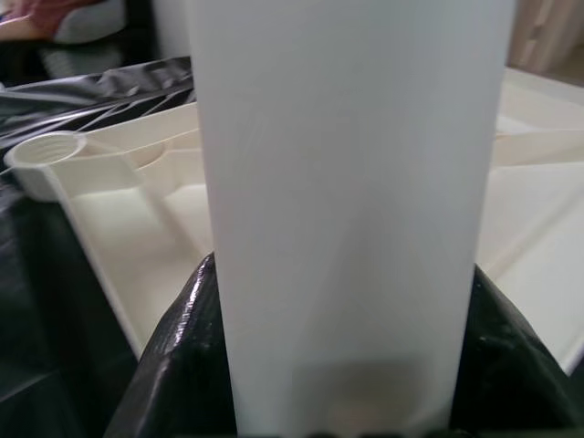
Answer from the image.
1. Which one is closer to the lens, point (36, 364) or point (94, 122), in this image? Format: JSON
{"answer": "point (36, 364)"}
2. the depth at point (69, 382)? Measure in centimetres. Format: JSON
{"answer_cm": 18.3}
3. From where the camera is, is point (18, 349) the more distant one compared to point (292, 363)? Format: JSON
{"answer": true}
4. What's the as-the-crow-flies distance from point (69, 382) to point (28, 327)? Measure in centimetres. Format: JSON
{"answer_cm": 4.6}
